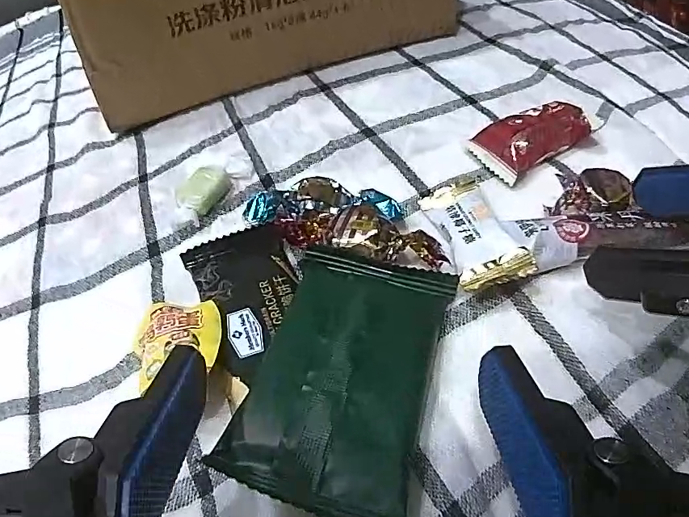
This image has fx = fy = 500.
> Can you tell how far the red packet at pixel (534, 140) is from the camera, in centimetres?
About 20.3 centimetres
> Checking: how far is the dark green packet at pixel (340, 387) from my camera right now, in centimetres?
About 13.0 centimetres
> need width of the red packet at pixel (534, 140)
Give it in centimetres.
About 2.4 centimetres
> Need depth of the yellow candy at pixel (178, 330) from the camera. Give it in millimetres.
About 151 millimetres
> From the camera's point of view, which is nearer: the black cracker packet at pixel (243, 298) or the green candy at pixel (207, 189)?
The black cracker packet
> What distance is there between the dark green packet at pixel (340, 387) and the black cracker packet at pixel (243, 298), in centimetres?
About 5.3 centimetres
